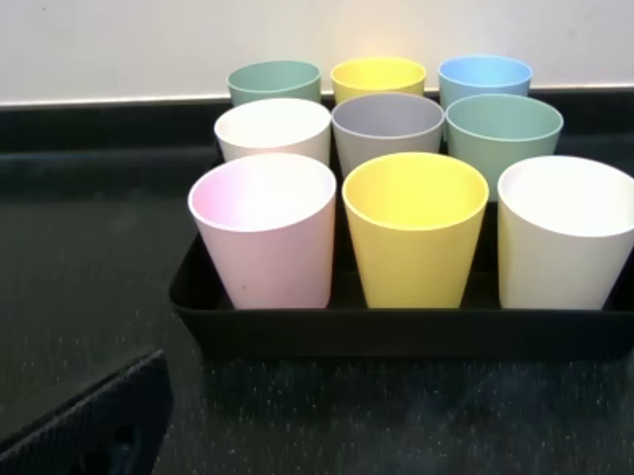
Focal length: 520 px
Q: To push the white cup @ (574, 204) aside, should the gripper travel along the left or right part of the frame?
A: right
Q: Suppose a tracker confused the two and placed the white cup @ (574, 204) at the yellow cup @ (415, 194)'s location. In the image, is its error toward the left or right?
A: left
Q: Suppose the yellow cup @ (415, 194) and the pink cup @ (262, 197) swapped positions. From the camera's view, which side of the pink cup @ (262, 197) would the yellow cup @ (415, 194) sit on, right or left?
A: left
